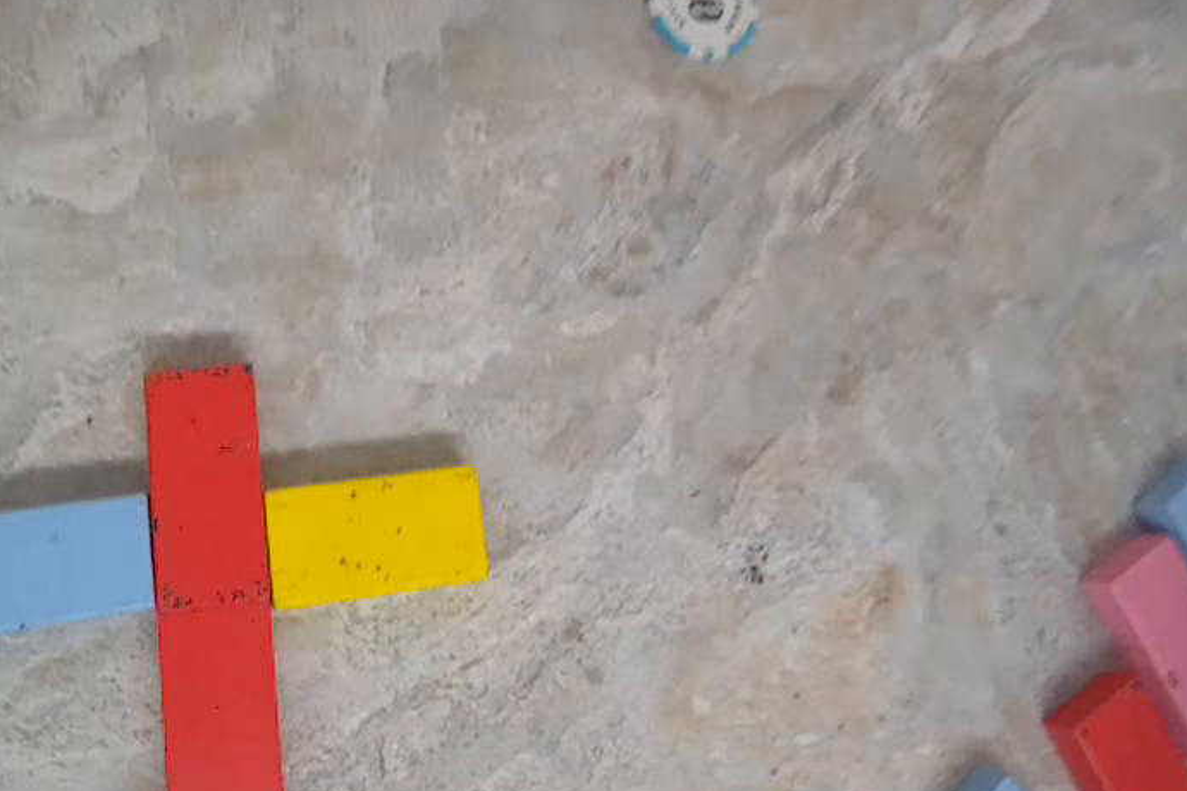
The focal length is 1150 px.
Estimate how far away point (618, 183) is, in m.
0.356
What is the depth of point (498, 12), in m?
0.358
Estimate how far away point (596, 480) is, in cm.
33.7
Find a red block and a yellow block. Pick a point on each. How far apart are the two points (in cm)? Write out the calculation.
Red block: at (1120, 759), depth ≈ 34.3 cm
Yellow block: at (387, 535), depth ≈ 30.9 cm
Gap in the image plane ≈ 22.8 cm
Depth gap = 34.3 − 30.9 = 3.4 cm
Total distance = √(gap in the image plane² + depth gap²) = √(22.8² + 3.4²) = 23.1 cm
